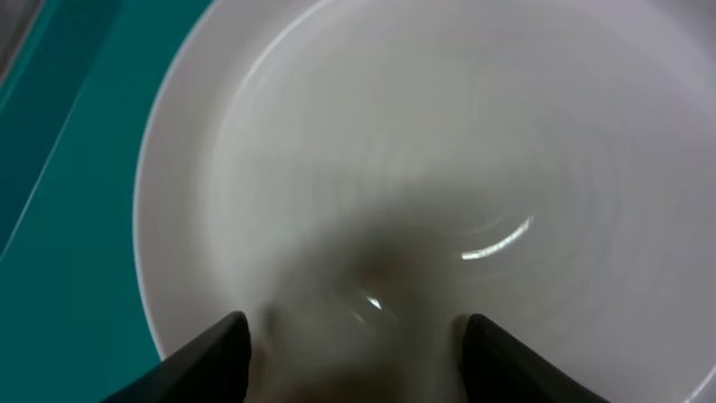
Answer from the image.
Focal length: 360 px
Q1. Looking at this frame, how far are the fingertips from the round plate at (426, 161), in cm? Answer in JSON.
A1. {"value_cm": 5.5}

